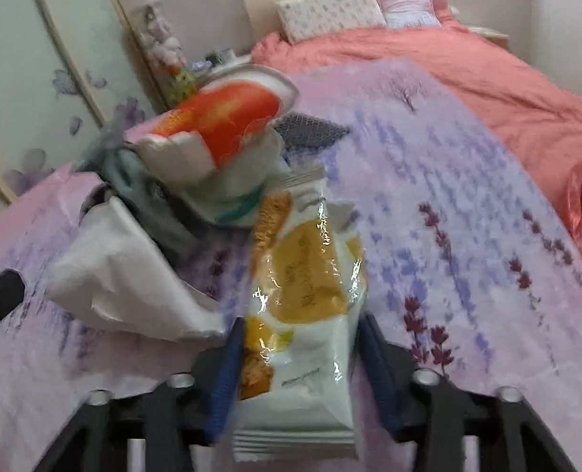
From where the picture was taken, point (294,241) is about 0.13 m away.
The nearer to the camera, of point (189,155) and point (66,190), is point (189,155).
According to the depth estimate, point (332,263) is 0.11 m from the camera.
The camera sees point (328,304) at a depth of 0.10 m.
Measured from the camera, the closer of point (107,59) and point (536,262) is point (536,262).
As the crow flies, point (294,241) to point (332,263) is 0.02 m.
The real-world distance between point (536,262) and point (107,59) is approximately 2.19 m.
